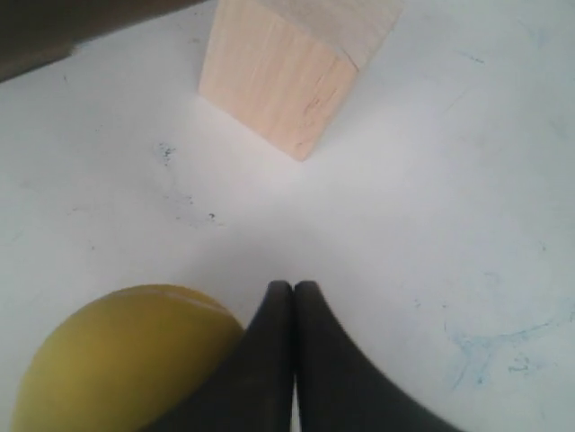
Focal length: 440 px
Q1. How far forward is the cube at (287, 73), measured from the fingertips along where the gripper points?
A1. roughly 83 mm

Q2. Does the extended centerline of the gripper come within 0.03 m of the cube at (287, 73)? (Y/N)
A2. N

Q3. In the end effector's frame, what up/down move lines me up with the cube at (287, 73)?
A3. 56 mm up

